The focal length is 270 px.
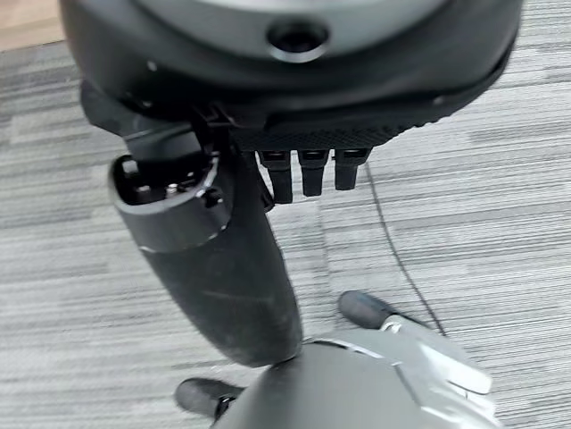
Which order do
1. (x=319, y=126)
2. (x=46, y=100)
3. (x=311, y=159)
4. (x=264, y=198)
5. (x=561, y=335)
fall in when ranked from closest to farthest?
1. (x=319, y=126)
2. (x=311, y=159)
3. (x=264, y=198)
4. (x=561, y=335)
5. (x=46, y=100)

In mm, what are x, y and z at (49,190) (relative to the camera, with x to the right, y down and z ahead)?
(-579, -82, 664)

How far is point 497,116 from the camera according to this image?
60.7cm

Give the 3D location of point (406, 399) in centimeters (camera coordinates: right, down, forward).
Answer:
(6.1, 8.8, 13.5)

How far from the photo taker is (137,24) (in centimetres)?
4.2

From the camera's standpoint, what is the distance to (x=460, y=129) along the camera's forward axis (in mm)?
607

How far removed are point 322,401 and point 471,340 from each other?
57.6 cm

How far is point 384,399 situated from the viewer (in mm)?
131

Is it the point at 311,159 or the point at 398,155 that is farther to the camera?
the point at 398,155

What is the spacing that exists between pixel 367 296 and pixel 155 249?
53.9cm

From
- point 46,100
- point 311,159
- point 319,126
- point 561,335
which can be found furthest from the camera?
point 46,100

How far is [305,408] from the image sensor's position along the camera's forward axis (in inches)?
4.38

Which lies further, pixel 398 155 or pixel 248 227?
pixel 398 155

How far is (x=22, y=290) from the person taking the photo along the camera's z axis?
62.5cm

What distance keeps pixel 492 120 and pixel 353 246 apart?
0.427 metres

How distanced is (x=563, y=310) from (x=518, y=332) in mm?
105

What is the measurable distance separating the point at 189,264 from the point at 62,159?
818mm

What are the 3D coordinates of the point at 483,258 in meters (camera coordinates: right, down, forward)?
(0.414, 0.072, 0.562)

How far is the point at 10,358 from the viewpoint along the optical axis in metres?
0.601

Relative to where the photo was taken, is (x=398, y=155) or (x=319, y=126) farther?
(x=398, y=155)

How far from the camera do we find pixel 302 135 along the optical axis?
0.237ft

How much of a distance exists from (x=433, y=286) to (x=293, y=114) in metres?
0.607

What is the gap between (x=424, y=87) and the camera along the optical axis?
0.174 feet
